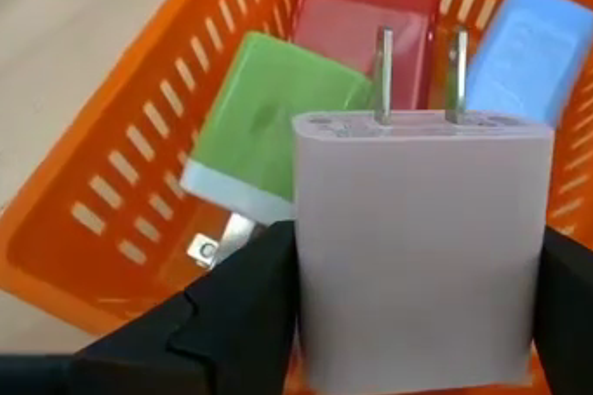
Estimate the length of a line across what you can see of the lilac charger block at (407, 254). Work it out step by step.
Actual size: about 3.6 cm
Opposite edges: (298, 254), (539, 254)
Apparent size = 539 - 298 = 241 px
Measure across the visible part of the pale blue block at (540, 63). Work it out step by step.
Actual size: about 2.6 cm
Opposite edges: (484, 38), (576, 79)
Apparent size = sqrt((576 - 484)^2 + (79 - 38)^2) = 101 px
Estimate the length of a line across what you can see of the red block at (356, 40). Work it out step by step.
Actual size: about 4.3 cm
Opposite edges: (290, 29), (433, 53)
Apparent size = sqrt((433 - 290)^2 + (53 - 29)^2) = 145 px
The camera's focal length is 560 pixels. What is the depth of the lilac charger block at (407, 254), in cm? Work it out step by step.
Distance from the camera = focal length * actual size / apparent size = 560 * 3.6 / 241 = 8.4 cm
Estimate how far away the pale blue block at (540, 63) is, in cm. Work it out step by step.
Distance from the camera = focal length * actual size / apparent size = 560 * 2.6 / 101 = 14.4 cm
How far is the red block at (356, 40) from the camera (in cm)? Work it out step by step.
Distance from the camera = focal length * actual size / apparent size = 560 * 4.3 / 145 = 16.6 cm
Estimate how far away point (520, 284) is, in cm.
8.5
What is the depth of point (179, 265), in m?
0.16
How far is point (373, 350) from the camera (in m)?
0.09
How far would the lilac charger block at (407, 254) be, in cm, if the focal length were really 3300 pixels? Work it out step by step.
Distance from the camera = focal length * actual size / apparent size = 3300 * 3.6 / 241 = 49.3 cm
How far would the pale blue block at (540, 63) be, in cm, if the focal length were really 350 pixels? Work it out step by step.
Distance from the camera = focal length * actual size / apparent size = 350 * 2.6 / 101 = 9.0 cm
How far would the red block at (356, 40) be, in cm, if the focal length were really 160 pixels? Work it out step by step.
Distance from the camera = focal length * actual size / apparent size = 160 * 4.3 / 145 = 4.7 cm
